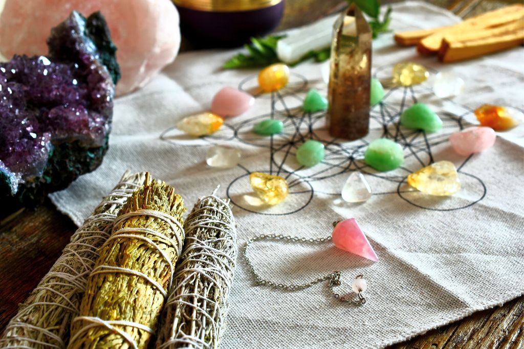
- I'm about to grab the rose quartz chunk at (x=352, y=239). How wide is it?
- Approx. 14 millimeters
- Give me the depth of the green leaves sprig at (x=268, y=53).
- Approx. 678 millimeters
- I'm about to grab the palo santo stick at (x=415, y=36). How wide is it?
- Approx. 11 millimeters
